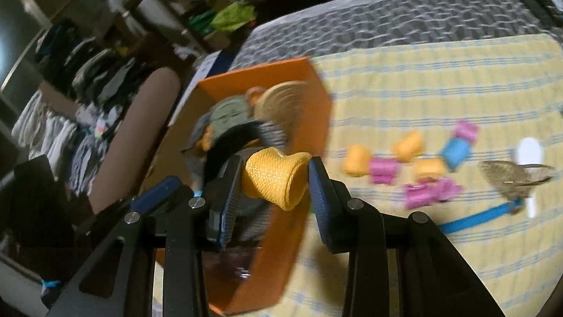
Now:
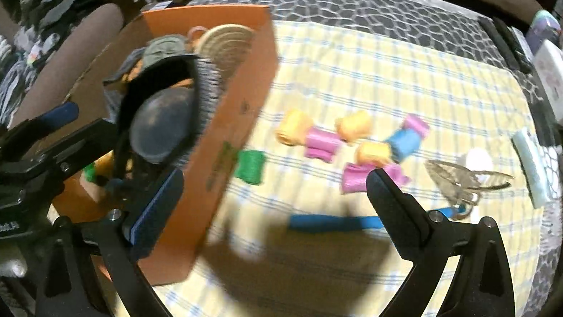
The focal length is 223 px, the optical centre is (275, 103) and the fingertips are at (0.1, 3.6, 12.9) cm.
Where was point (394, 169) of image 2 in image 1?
[444, 182]
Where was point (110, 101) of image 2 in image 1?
[192, 166]
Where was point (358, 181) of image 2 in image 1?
[418, 198]
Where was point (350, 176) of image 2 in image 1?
[411, 194]
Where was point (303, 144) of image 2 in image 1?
[368, 173]
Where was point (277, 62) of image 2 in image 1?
[331, 100]
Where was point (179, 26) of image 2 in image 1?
[236, 87]
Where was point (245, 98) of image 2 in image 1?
[309, 144]
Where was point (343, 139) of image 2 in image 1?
[402, 161]
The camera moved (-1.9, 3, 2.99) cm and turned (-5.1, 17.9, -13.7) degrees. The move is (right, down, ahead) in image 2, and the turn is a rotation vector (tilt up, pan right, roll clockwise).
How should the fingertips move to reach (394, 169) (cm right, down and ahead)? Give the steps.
In image 1: (444, 182)
Lens distortion: too large to triangulate
Depth ≈ 16.9 cm
Right of the camera ≈ 10.4 cm
Down from the camera ≈ 5.7 cm
From the fingertips = (right, down, depth) − fingertips = (10.4, 5.7, 16.9) − (0.1, 3.6, 12.9) = (10.3, 2.1, 4.0) cm
Would closing now pinch that exact spot? no
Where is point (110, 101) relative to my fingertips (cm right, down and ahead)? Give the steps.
In image 1: (192, 166)
Lens distortion: too large to triangulate
Depth ≈ 23.7 cm
Right of the camera ≈ -21.9 cm
Down from the camera ≈ -0.3 cm
From the fingertips = (right, down, depth) − fingertips = (-21.9, -0.3, 23.7) − (0.1, 3.6, 12.9) = (-22.0, -3.9, 10.8) cm
Would closing now pinch that exact spot? no
